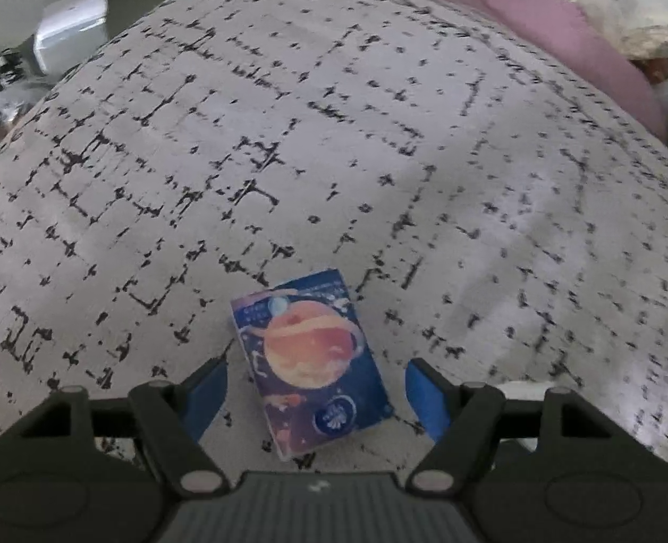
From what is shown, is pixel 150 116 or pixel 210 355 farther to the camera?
pixel 150 116

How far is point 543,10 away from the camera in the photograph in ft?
1.071

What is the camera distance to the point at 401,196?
21.5 centimetres

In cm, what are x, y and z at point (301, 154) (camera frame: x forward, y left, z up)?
(21.5, 1.8, 6.6)

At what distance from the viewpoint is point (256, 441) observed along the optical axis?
0.163 meters

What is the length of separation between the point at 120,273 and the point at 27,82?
35.07 inches

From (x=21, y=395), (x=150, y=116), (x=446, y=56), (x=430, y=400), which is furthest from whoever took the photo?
(x=446, y=56)

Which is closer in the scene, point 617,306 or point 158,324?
point 158,324

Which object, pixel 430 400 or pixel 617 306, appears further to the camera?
pixel 617 306

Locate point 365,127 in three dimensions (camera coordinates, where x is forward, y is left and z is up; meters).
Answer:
(0.226, -0.020, 0.086)

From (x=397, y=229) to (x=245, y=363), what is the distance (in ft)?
0.342

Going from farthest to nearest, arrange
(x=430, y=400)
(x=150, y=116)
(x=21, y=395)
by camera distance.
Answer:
(x=150, y=116)
(x=21, y=395)
(x=430, y=400)

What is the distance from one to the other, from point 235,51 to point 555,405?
265 mm

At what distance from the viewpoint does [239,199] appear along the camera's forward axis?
203 millimetres

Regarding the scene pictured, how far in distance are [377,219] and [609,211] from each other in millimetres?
183

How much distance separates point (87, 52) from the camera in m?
0.736

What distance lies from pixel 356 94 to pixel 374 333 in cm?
14.8

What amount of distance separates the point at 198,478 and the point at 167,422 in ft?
0.072

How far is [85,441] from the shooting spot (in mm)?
62

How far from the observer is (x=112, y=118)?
0.668 feet

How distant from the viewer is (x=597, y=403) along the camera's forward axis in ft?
0.610

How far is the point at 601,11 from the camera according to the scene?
13.37 inches

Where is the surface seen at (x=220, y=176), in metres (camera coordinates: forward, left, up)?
(0.205, 0.062, 0.052)
